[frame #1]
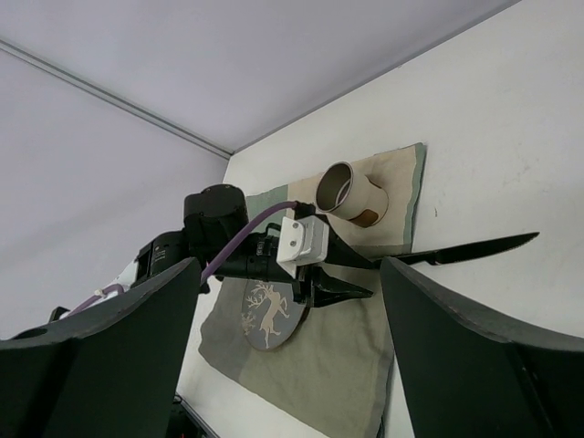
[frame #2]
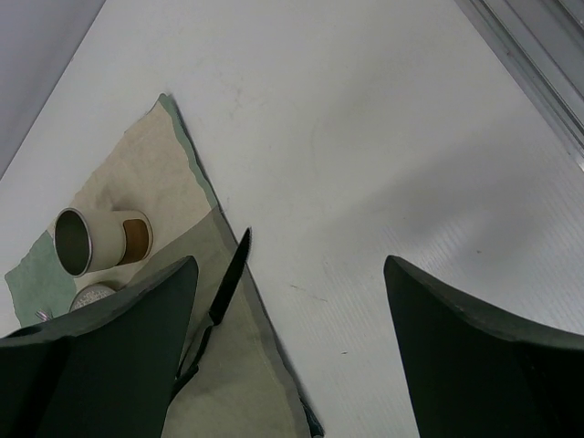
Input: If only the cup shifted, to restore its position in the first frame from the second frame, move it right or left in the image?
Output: right
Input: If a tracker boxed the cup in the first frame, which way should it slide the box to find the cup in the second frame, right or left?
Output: left
